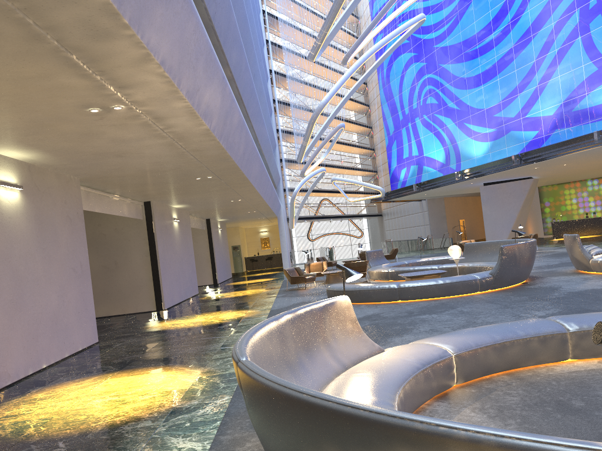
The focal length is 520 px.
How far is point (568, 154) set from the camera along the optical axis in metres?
23.9

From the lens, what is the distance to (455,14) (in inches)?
1253

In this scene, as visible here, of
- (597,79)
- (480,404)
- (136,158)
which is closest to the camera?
(480,404)

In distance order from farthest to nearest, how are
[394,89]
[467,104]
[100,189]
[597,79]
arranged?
[394,89] → [467,104] → [597,79] → [100,189]

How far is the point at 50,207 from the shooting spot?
9.40 meters

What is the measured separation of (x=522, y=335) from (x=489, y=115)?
27412 millimetres

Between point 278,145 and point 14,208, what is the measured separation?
37.9 m

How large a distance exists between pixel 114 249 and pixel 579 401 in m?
14.5

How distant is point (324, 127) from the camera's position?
29.0 metres

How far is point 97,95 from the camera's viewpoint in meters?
5.83

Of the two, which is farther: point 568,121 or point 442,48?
point 442,48

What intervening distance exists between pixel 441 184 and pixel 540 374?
28546 millimetres

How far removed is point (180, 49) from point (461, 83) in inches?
1171

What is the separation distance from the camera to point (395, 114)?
40063 mm

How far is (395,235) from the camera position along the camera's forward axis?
56.7 metres

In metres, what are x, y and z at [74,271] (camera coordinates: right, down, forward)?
(-4.39, 0.54, 10.09)

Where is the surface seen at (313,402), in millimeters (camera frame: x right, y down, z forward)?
(42, 555, 1814)

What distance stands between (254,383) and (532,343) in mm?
3893

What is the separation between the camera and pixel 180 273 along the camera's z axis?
18878 mm

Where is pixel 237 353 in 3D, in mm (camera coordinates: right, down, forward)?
(-336, 585, 2769)

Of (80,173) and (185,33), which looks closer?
(185,33)

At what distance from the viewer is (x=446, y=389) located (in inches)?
187
